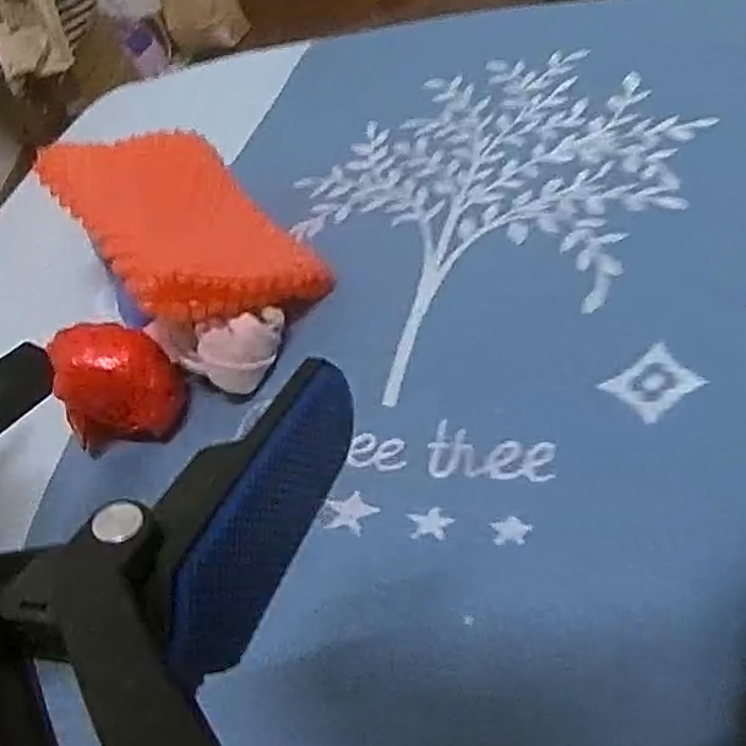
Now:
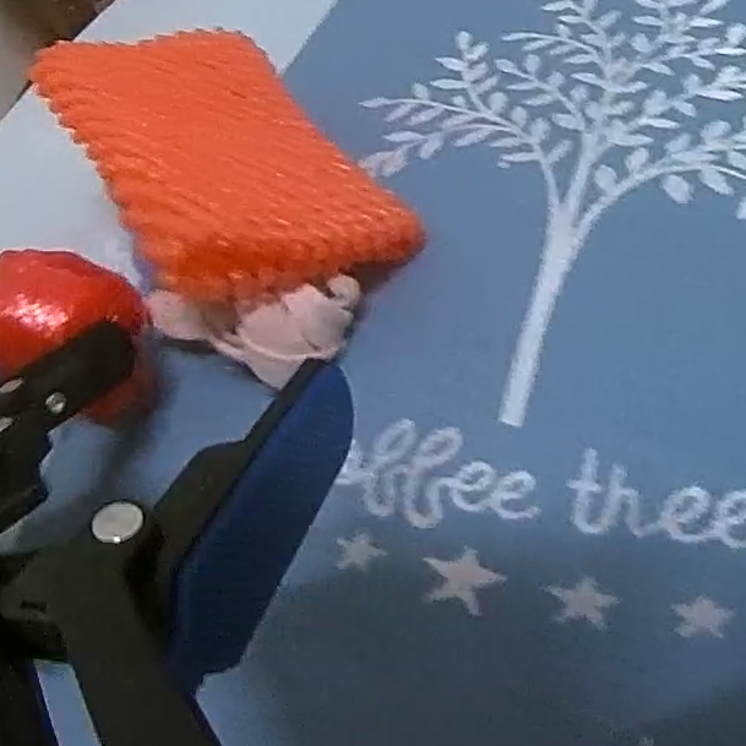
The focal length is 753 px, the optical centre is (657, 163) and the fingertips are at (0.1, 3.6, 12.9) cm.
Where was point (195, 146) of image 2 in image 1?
[162, 219]
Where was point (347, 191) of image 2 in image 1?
[276, 247]
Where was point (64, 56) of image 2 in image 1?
[58, 154]
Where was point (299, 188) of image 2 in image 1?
[241, 246]
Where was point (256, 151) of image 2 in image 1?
[209, 221]
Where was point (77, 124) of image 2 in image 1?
[73, 205]
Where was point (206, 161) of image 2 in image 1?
[171, 228]
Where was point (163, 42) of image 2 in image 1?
[136, 141]
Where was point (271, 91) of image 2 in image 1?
[221, 177]
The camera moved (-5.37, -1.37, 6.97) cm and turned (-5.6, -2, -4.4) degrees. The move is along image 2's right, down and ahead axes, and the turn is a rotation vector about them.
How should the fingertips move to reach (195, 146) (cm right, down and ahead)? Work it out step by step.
Match in image 1: (162, 219)
Lens distortion: too large to triangulate
Estimated depth ~ 19.4 cm
Right of the camera ~ -13.8 cm
Down from the camera ~ -0.5 cm
Offset = (right, down, depth) - fingertips = (-13.8, -0.5, 19.4) - (0.1, 3.6, 12.9) = (-13.9, -4.1, 6.5) cm
Is that point where the fingertips would close? no
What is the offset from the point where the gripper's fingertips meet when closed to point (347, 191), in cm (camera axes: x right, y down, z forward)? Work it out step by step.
Match in image 1: (276, 247)
Lens distortion: too large to triangulate
Estimated depth ~ 21.7 cm
Right of the camera ~ -9.5 cm
Down from the camera ~ 0.9 cm
Offset = (right, down, depth) - fingertips = (-9.5, 0.9, 21.7) - (0.1, 3.6, 12.9) = (-9.6, -2.7, 8.8) cm
Is that point where the fingertips would close? no
